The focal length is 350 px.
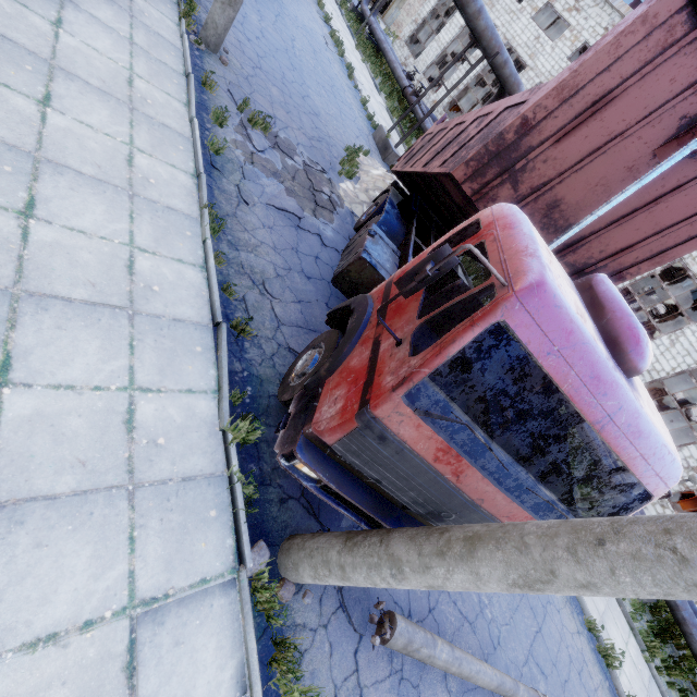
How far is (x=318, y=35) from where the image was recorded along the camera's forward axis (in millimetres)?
16953

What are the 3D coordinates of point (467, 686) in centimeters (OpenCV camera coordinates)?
(175, 495, 511)

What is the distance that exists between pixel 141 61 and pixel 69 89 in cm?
216

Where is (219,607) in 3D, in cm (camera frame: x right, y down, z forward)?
(-126, 253, 340)

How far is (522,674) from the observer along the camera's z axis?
6055mm

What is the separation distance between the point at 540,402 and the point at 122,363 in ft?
16.2

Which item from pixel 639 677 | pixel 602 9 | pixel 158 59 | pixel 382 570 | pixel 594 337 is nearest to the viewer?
pixel 594 337

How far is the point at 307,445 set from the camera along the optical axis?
3318 mm

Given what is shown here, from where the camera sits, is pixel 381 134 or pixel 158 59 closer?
pixel 158 59

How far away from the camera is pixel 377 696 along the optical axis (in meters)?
4.10

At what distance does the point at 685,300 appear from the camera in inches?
1129

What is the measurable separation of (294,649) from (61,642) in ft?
6.36

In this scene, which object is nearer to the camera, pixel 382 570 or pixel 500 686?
pixel 382 570

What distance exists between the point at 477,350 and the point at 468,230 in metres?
1.62

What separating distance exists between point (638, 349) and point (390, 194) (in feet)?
22.1

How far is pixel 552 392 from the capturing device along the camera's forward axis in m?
4.32

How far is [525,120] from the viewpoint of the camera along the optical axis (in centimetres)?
439

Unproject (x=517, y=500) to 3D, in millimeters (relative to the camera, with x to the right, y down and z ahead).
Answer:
(1556, 1396, 3201)

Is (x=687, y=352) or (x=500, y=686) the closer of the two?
(x=500, y=686)

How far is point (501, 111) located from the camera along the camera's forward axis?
517 cm

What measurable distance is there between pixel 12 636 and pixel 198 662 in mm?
1431

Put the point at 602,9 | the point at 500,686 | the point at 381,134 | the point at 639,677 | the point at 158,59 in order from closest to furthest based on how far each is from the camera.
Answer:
the point at 500,686, the point at 158,59, the point at 639,677, the point at 381,134, the point at 602,9

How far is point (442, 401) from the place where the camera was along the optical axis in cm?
282
